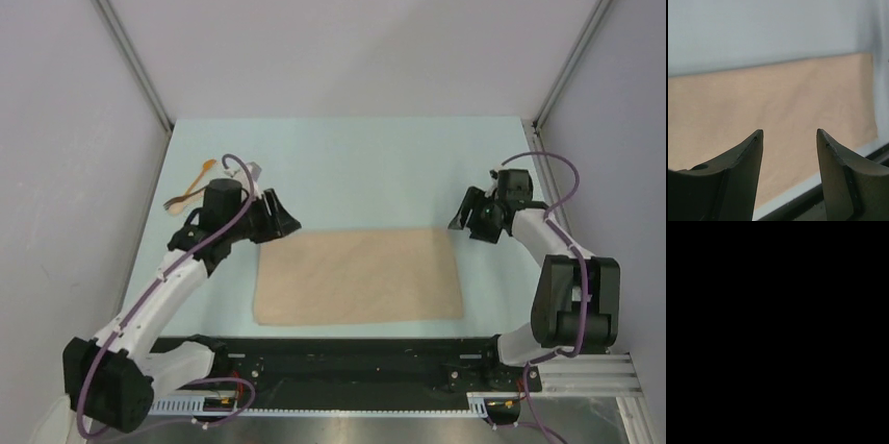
What distance separates the surface at <792, 38> from the camera? -> The photo places the surface at <792, 38> at a depth of 13.7 inches.
What distance separates the cloth seen at <763, 106> from the camera? -> The photo places the cloth seen at <763, 106> at a depth of 12.6 inches.
What distance separates the surface at <886, 133> from the camera? -> The photo places the surface at <886, 133> at a depth of 21.6 inches.
What distance separates the surface at <694, 111> from the camera? -> The photo places the surface at <694, 111> at a depth of 10.5 inches.
What distance separates the surface at <793, 156> from the camera? -> The photo places the surface at <793, 156> at a depth of 14.2 inches.
What distance separates the surface at <742, 102> from the camera? -> The photo places the surface at <742, 102> at a depth of 11.9 inches.
How far is the cloth seen at <763, 106> located from the surface at <886, 133>? -> The segment joining the cloth seen at <763, 106> and the surface at <886, 133> has a length of 17.5 inches.
